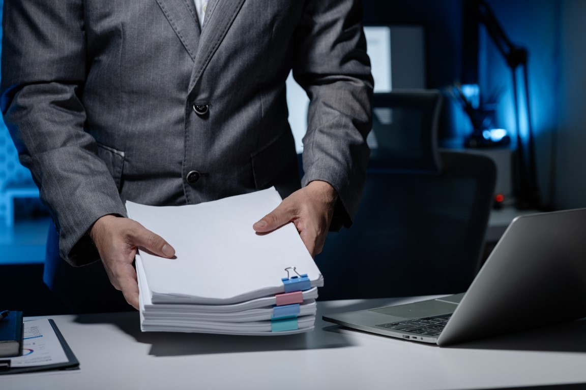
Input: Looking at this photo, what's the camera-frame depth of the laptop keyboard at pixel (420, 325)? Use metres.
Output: Approx. 1.091 metres
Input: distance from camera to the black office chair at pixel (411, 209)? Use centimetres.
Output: Approx. 208.0 centimetres
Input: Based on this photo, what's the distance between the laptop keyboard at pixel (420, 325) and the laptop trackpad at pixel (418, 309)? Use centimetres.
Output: Approx. 8.6 centimetres
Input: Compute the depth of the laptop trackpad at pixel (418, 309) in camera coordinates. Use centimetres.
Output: Approx. 117.6 centimetres
